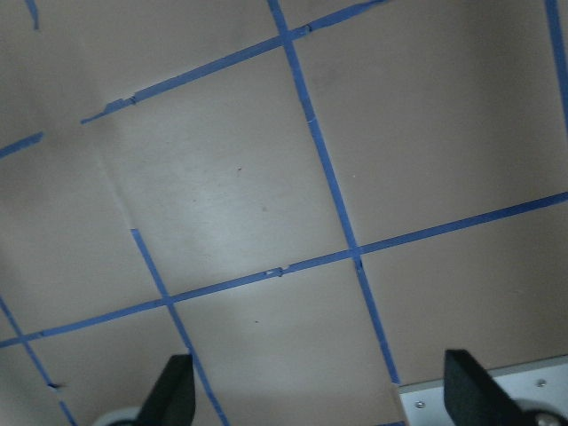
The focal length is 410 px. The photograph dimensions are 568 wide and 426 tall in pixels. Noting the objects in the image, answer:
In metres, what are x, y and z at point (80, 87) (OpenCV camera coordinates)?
(-0.227, -0.139, 0.456)

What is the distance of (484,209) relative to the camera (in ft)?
1.431

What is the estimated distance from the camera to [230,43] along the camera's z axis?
420 millimetres

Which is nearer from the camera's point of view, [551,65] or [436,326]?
[551,65]

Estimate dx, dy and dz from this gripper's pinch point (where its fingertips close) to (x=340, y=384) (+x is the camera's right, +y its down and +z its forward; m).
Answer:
(0.058, 0.164, 0.372)

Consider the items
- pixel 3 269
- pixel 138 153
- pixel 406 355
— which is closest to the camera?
pixel 138 153

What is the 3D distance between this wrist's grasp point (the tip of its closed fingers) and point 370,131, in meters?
0.312

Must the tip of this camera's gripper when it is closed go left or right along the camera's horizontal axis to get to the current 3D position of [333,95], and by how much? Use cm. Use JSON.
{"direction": "right", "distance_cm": 3.7}

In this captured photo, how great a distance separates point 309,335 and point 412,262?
6.21 inches

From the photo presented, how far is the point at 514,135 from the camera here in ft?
1.343

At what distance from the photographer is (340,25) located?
1.313 feet

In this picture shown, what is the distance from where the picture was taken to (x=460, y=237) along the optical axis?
449 mm

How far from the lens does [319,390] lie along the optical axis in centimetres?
53.9

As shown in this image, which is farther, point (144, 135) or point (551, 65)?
point (144, 135)

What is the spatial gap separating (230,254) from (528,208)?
331mm

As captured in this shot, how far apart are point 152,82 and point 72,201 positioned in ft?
0.599

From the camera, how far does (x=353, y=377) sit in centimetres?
52.6

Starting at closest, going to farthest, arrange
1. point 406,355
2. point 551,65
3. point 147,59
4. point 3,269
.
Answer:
1. point 551,65
2. point 147,59
3. point 406,355
4. point 3,269

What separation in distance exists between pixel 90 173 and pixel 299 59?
0.276 metres

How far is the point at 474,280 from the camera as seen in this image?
0.462 m

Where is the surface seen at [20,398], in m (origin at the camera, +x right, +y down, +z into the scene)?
(-0.403, 0.283, 0.622)

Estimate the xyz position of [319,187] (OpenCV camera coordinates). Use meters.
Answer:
(0.036, -0.028, 0.454)

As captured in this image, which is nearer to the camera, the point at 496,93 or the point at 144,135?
the point at 496,93

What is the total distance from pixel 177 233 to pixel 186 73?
0.184m

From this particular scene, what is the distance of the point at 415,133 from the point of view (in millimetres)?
422

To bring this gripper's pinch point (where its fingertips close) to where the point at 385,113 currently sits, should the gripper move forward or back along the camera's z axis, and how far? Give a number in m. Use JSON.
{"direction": "forward", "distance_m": 0.260}

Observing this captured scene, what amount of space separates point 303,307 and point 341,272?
6.7 centimetres
